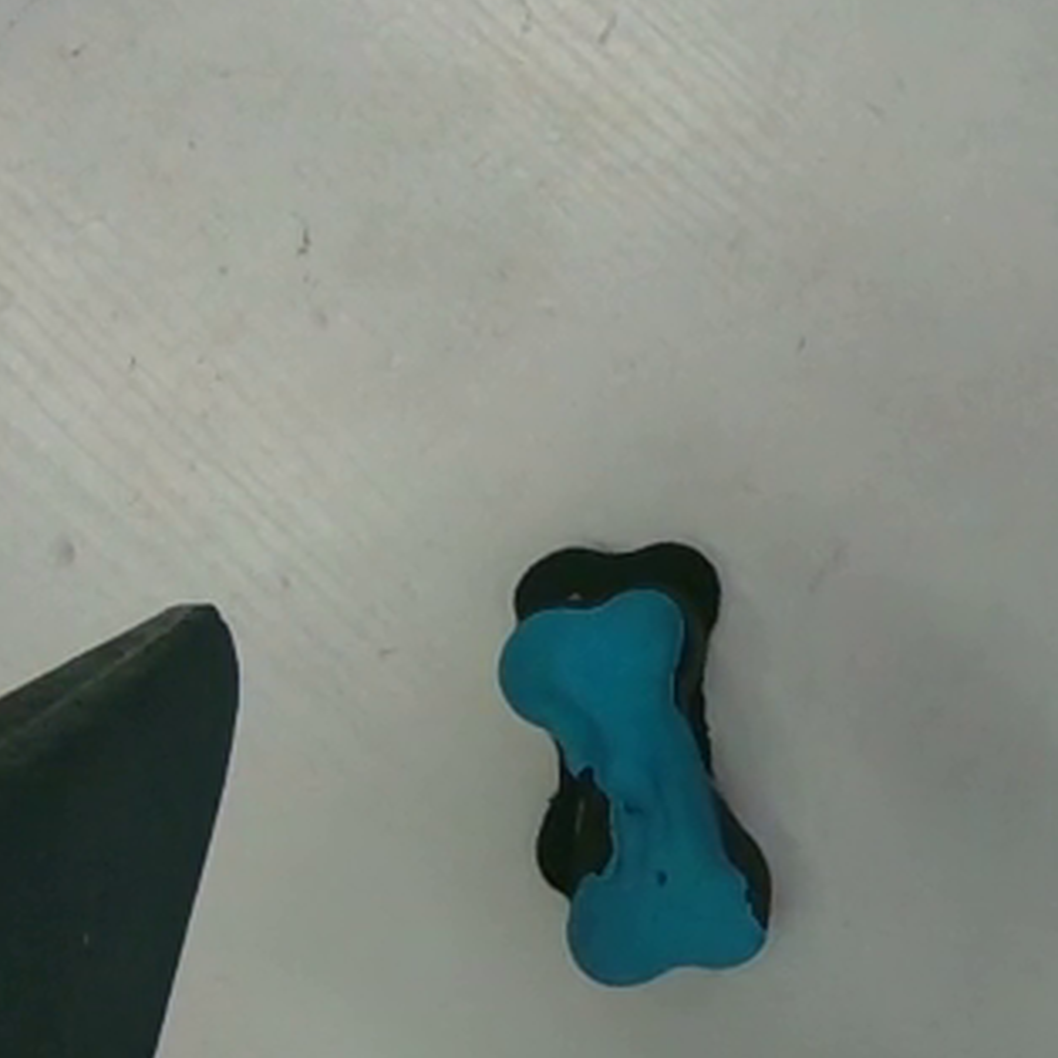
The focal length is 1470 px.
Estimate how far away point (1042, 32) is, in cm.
27.1
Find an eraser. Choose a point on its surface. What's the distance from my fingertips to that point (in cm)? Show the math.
Where the fingertips would meet: at (653, 649), depth ≈ 14.9 cm
Eraser: at (631, 793), depth ≈ 25.9 cm
Forward = object depth − fingertip depth = 25.9 − 14.9 = 11.0 cm
Right of the fingertips ≈ -0.6 cm
Down from the fingertips ≈ 3.9 cm
Total distance = √(forward² + right² + down²) = √(11.0² + (-0.6)² + 3.9²) = 11.7 cm
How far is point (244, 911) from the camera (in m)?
0.29
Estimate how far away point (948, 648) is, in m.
0.28
